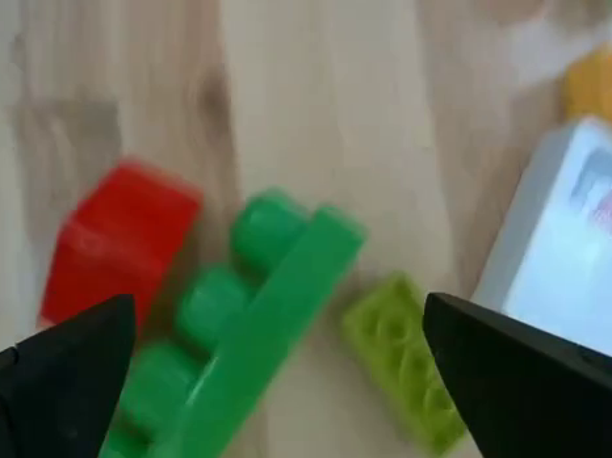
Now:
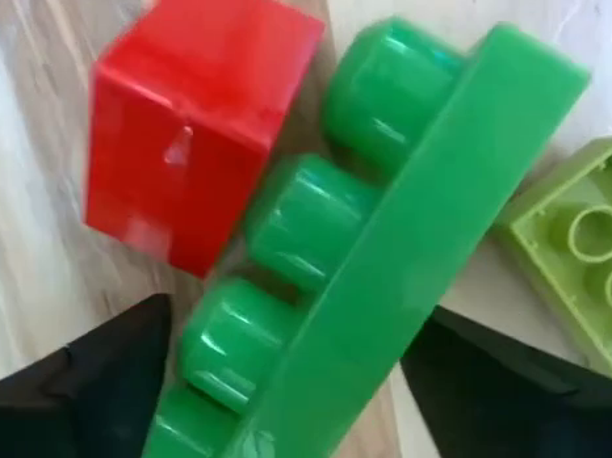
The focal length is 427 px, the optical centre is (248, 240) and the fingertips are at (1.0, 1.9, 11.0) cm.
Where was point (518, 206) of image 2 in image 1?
[349, 307]
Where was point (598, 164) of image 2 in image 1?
[390, 286]
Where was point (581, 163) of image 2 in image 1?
[384, 284]
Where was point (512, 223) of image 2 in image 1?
[343, 317]
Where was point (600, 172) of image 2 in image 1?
[393, 292]
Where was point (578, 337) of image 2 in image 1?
[390, 400]
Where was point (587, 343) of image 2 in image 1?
[395, 404]
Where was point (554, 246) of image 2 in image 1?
[369, 333]
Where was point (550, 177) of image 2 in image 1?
[370, 290]
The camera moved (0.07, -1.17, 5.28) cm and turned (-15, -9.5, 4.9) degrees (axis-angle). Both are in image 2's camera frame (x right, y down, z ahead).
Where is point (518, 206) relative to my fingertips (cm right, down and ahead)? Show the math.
Match in image 1: (349, 307)
Lens distortion: small
Corrected for the turn = (349, 307) rotated by (15, 9.5, -4.9) degrees = (428, 182)
Parallax in x = 428 - 518 = -90 px
Pixels from centre = 428 - 248 = 180 px
Depth = (focal length * move right - pixels from centre * move ahead) / parallax = (427 * 0.07 - 180 * 5.28) / (-90) = (29.89 - 950.4) / (-90) = -920.51 / (-90) = 10.2 cm
Right of the camera = (x - centre x) * depth / focal length = (518 - 248) * 10.2 / 427 = 6.4 cm
Down from the camera = (y - centre y) * depth / focal length = (206 - 240) * 10.2 / 427 = -0.8 cm
From the fingertips = (right, down, depth) - fingertips = (6.4, -0.8, 10.2) - (1.0, 1.9, 11.0) = (5.4, -2.7, -0.8) cm
Would the fingertips close on that exact spot? no
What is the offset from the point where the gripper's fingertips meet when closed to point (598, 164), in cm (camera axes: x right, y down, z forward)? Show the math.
Match in image 1: (390, 286)
Lens distortion: small
Corrected for the turn = (390, 286) rotated by (15, 9.5, -4.9) degrees = (475, 156)
Parallax in x = 475 - 598 = -123 px
Pixels from centre = 475 - 248 = 227 px
Depth = (focal length * move right - pixels from centre * move ahead) / parallax = (427 * 0.07 - 227 * 5.28) / (-123) = (29.89 - 1198.56) / (-123) = -1168.67 / (-123) = 9.5 cm
Right of the camera = (x - centre x) * depth / focal length = (598 - 248) * 9.5 / 427 = 7.8 cm
Down from the camera = (y - centre y) * depth / focal length = (164 - 240) * 9.5 / 427 = -1.7 cm
From the fingertips = (right, down, depth) - fingertips = (7.8, -1.7, 9.5) - (1.0, 1.9, 11.0) = (6.8, -3.6, -1.5) cm
Would the fingertips close on that exact spot? no
